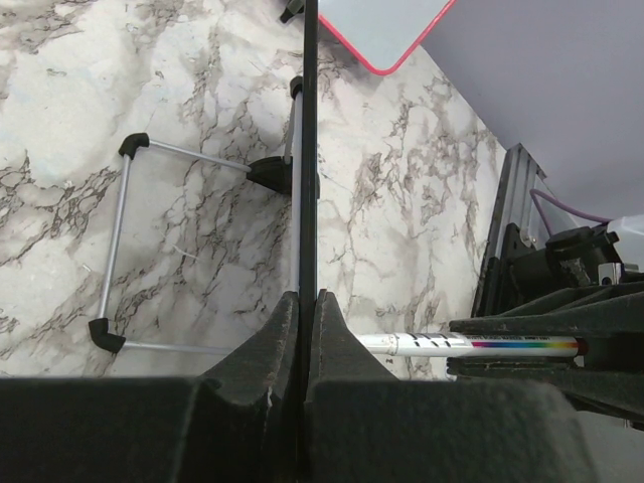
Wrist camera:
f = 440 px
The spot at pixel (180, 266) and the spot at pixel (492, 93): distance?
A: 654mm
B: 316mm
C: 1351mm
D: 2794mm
A
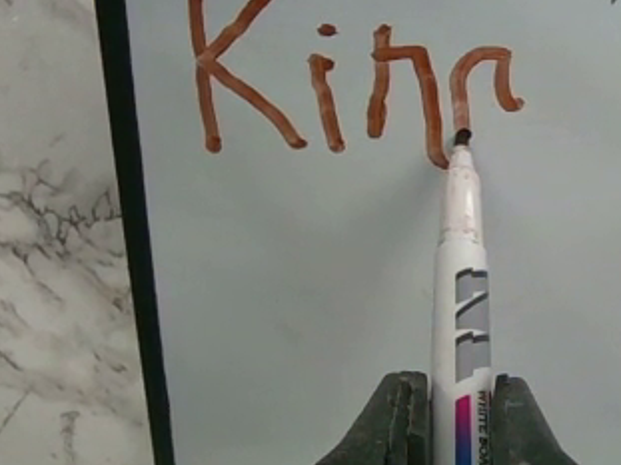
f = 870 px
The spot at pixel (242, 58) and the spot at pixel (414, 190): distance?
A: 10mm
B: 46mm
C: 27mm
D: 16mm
B
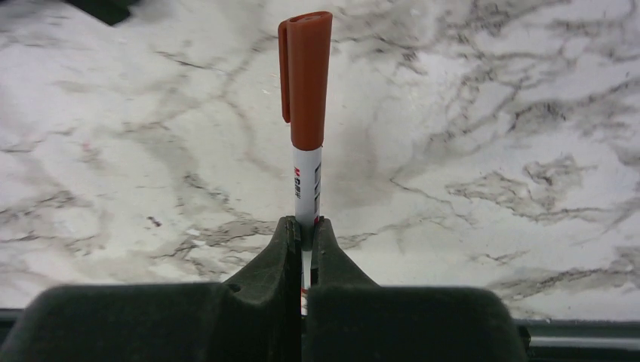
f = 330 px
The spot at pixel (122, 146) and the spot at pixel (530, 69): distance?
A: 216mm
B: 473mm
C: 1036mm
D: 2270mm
A
